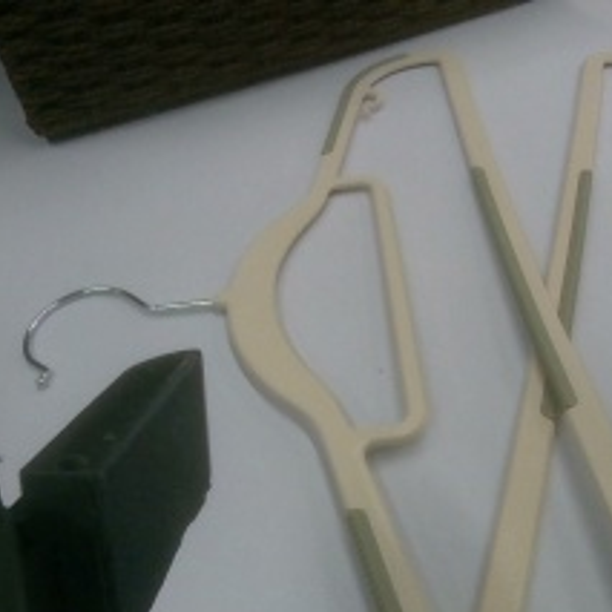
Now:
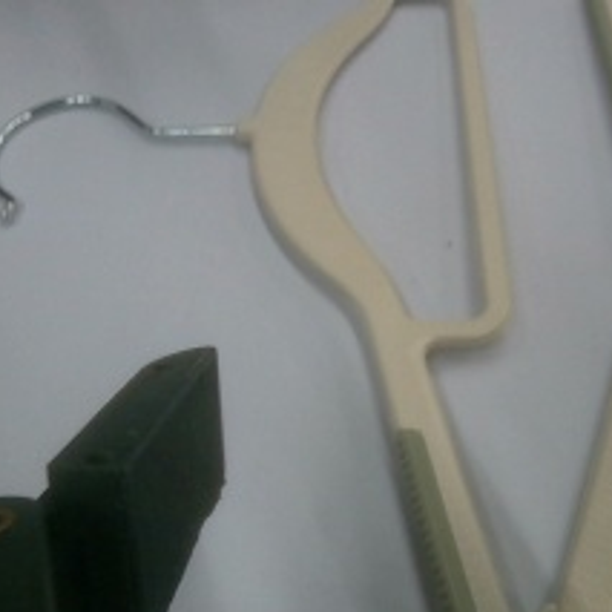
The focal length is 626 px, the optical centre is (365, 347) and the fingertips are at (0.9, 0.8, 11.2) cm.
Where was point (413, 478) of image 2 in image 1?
[360, 543]
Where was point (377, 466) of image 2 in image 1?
[334, 540]
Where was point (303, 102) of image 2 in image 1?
[264, 271]
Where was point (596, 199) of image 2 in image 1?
[487, 328]
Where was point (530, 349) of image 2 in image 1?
[444, 445]
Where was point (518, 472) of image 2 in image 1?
[440, 534]
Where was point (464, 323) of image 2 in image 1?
[392, 426]
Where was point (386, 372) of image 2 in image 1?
[336, 467]
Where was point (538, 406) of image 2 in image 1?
[453, 485]
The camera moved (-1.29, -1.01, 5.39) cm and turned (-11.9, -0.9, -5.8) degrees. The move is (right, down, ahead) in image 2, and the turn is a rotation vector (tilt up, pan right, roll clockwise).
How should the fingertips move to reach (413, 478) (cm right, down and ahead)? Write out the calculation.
Same point in image 1: (360, 543)
Lens distortion: small
With the camera's turn undone = (360, 543) rotated by (11.9, 0.9, 5.8) degrees = (357, 406)
Parallax in y = 406 - 478 = -72 px
Pixels from centre = 406 - 347 = 59 px
Depth = (focal length × move down - pixels from centre × move ahead) / parallax = (626 × (-1.01) - 59 × 5.39) / (-72) = (-632.26 - 318.01) / (-72) = -950.27 / (-72) = 13.2 cm
Right of the camera = (x - centre x) × depth / focal length = (413 - 365) × 13.2 / 626 = 1.0 cm
Down from the camera = (y - centre y) × depth / focal length = (478 - 347) × 13.2 / 626 = 2.8 cm
Offset = (right, down, depth) - fingertips = (1.0, 2.8, 13.2) - (0.9, 0.8, 11.2) = (0.1, 2.0, 2.0) cm
Would the fingertips close on that exact spot? no
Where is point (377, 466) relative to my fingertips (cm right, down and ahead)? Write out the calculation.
Same point in image 1: (334, 540)
Lens distortion: small
With the camera's turn undone = (334, 540) rotated by (11.9, 0.9, 5.8) degrees = (333, 401)
Parallax in y = 401 - 466 = -65 px
Pixels from centre = 401 - 347 = 54 px
Depth = (focal length × move down - pixels from centre × move ahead) / parallax = (626 × (-1.01) - 54 × 5.39) / (-65) = (-632.26 - 291.06) / (-65) = -923.32 / (-65) = 14.2 cm
Right of the camera = (x - centre x) × depth / focal length = (377 - 365) × 14.2 / 626 = 0.3 cm
Down from the camera = (y - centre y) × depth / focal length = (466 - 347) × 14.2 / 626 = 2.7 cm
Offset = (right, down, depth) - fingertips = (0.3, 2.7, 14.2) - (0.9, 0.8, 11.2) = (-0.6, 1.9, 3.0) cm
Would the fingertips close on that exact spot? no
